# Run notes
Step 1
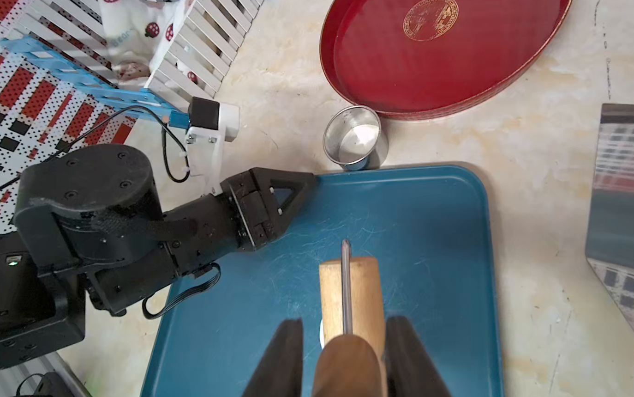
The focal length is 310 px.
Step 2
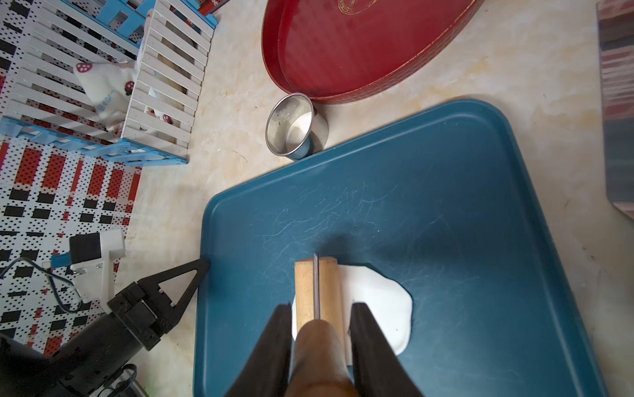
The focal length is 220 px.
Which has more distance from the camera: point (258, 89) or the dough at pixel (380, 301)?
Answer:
point (258, 89)
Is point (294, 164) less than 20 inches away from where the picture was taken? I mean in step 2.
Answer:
yes
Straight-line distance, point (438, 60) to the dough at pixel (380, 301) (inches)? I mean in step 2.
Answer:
approx. 8.0 inches
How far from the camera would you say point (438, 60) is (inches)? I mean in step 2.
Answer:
approx. 7.8 inches
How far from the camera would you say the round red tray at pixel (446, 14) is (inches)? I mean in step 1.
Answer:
approx. 14.4 inches
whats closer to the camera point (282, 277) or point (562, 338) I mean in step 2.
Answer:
point (562, 338)
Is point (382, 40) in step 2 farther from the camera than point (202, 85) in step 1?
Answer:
no
